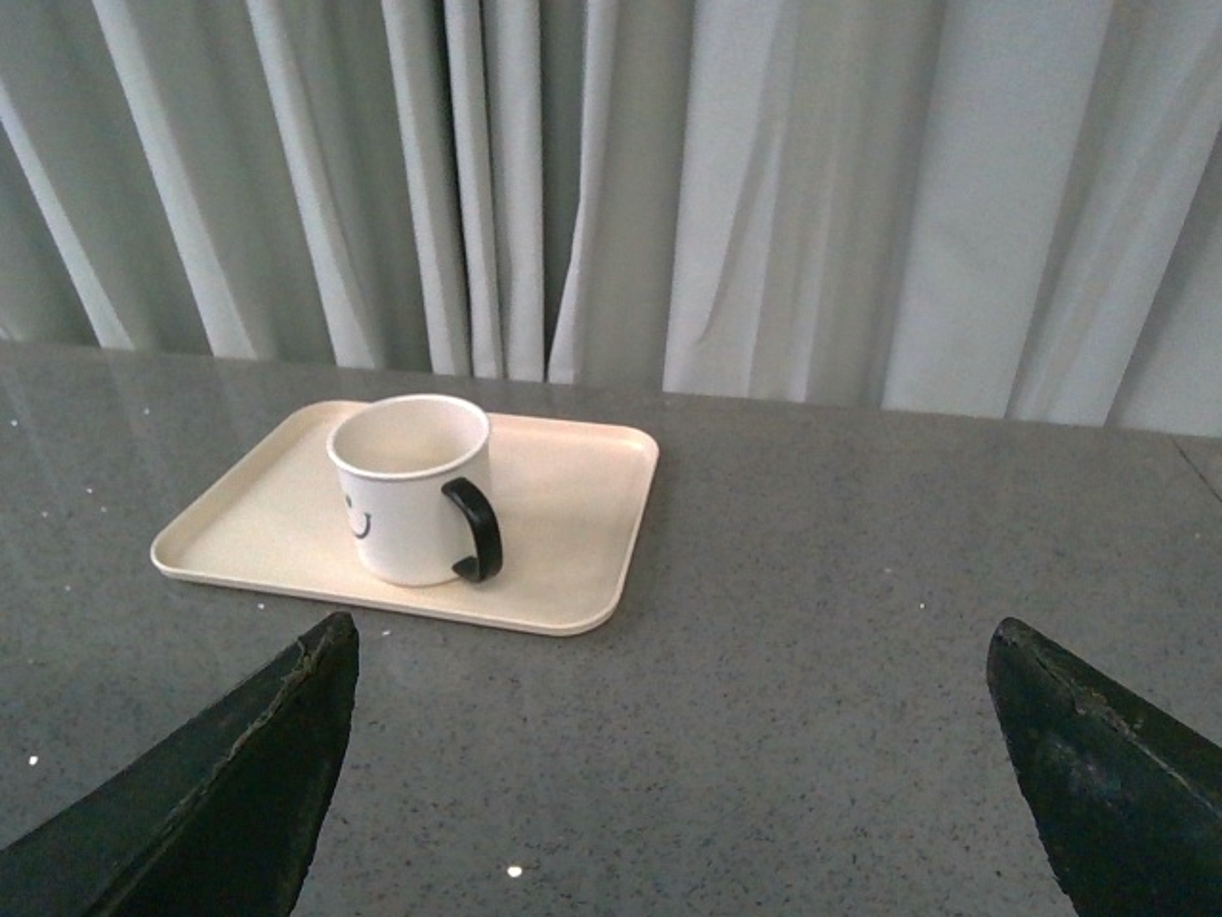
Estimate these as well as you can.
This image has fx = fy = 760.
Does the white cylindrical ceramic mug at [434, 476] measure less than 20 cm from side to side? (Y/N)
Y
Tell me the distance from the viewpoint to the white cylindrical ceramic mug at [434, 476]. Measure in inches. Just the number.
17
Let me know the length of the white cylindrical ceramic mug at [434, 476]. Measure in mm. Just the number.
123
